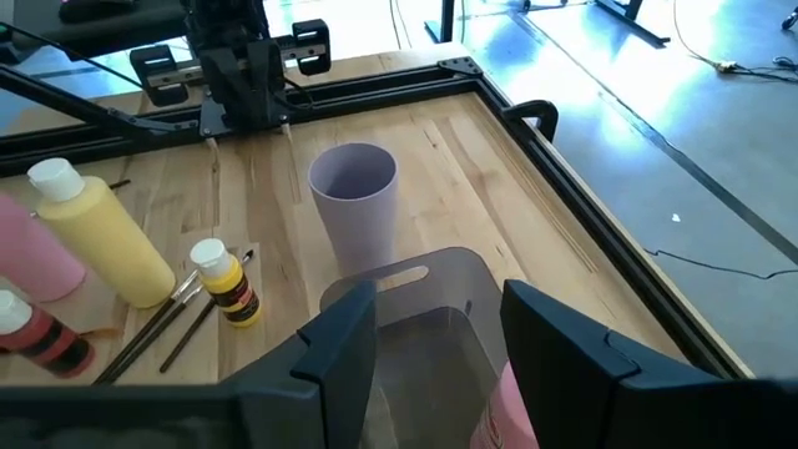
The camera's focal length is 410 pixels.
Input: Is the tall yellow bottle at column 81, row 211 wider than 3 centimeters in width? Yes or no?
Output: yes
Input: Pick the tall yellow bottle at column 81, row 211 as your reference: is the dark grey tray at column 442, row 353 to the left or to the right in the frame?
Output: right
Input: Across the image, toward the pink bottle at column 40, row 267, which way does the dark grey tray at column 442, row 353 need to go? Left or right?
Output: left
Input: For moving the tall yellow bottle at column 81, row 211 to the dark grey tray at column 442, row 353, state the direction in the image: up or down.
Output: down
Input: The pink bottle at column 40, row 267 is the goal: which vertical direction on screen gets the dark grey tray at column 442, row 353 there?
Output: up
